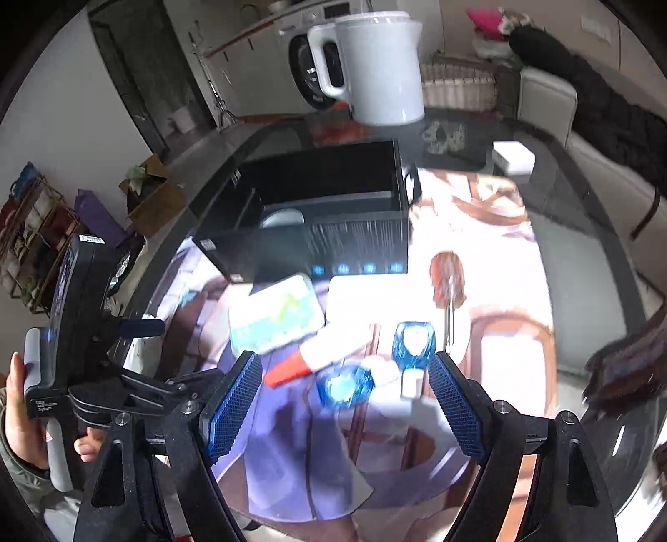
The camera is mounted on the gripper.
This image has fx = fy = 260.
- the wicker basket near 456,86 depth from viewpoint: 23.4 in
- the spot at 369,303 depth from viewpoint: 7.9 in
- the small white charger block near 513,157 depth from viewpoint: 10.1 in
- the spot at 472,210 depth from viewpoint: 9.5 in
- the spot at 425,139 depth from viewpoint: 13.4 in
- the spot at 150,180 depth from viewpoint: 41.1 in
